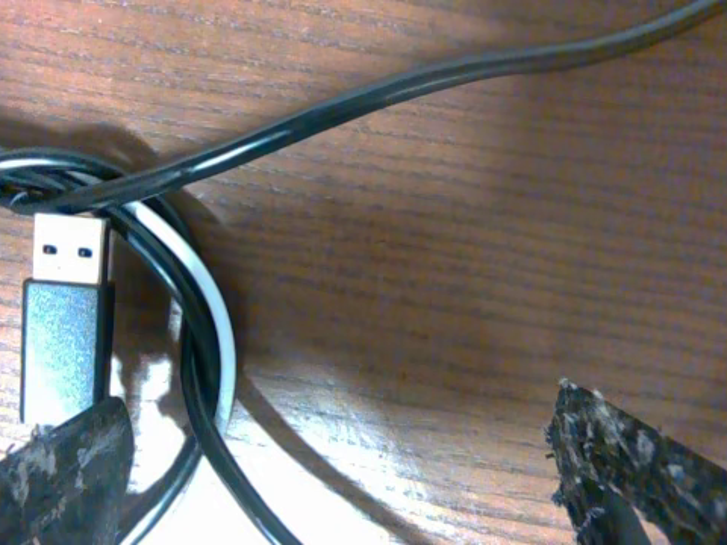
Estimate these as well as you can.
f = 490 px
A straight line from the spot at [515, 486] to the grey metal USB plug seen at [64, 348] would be 10.0 cm long.
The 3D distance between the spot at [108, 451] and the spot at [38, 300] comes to 3.3 cm.
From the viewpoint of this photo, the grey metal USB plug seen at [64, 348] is 9.3 cm away.
